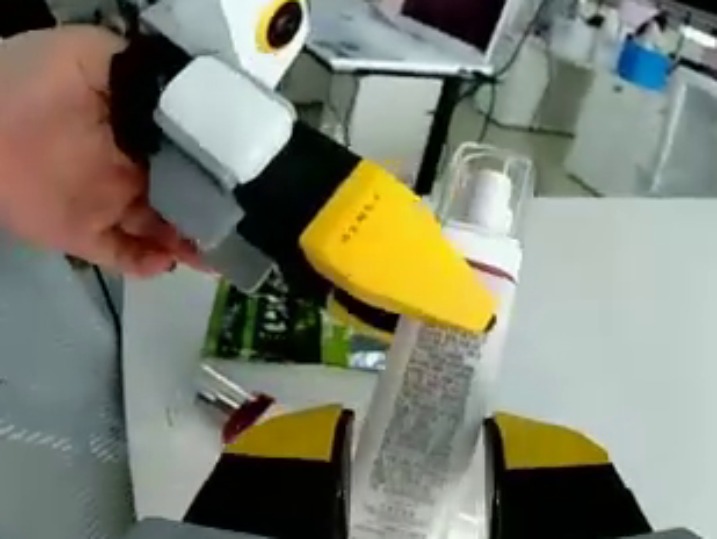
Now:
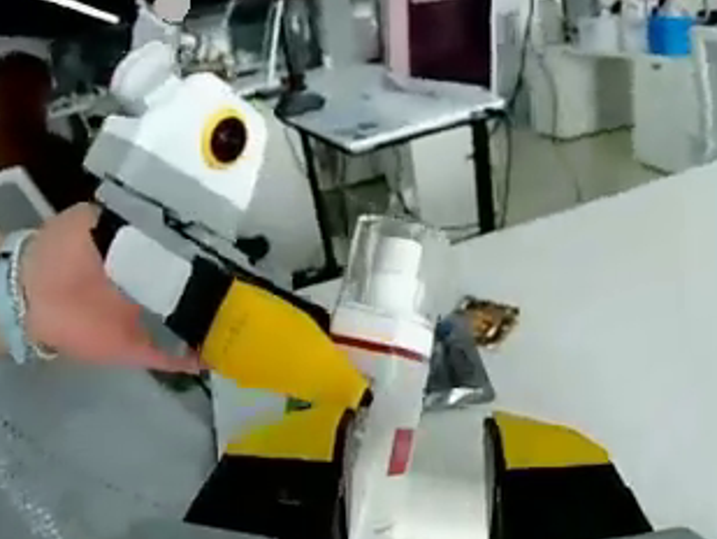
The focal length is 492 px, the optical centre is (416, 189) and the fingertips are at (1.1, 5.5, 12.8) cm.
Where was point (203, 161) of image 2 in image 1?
[254, 35]
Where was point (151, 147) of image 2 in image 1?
out of view
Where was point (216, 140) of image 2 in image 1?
[276, 21]
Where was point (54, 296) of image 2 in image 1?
out of view
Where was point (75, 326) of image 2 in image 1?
[5, 174]
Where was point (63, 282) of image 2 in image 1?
[14, 111]
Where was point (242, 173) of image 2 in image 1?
[279, 61]
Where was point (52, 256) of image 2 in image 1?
[12, 75]
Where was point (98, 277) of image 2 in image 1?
[67, 119]
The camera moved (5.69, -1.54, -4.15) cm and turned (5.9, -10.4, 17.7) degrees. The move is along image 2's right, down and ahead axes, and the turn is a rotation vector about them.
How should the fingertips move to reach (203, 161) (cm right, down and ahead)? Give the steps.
In image 1: (254, 35)
Lens distortion: significant, but it mostly cancels in the depth
With the camera's turn undone = (254, 35) rotated by (-5.9, 10.4, -17.7) degrees = (321, 133)
Disparity in x = 321 − 203 = 118 px
Pixels from centre = 321 − 416 = -95 px
Depth = (focal length × move right − pixels from centre × move ahead) ÷ disparity = (492 × 5.69 − (-95) × (-4.15)) ÷ 118 = (2799.48 − 394.25) ÷ 118 = 2405.23 ÷ 118 = 20.4 cm
Right of the camera ≈ -9.5 cm
Down from the camera ≈ -1.3 cm
Offset = (right, down, depth) − fingertips = (-9.5, -1.3, 20.4) − (1.1, 5.5, 12.8) = (-10.6, -6.8, 7.6) cm
Would closing now pinch that exact spot? no
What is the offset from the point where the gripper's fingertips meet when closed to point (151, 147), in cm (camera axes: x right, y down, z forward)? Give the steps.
In image 1: out of view, so can't triangulate
Depth ≈ 17.9 cm
Right of the camera ≈ -10.8 cm
Down from the camera ≈ -1.7 cm
Offset = (right, down, depth) − fingertips = (-10.8, -1.7, 17.9) − (1.1, 5.5, 12.8) = (-11.9, -7.2, 5.1) cm
Would closing now pinch that exact spot? no
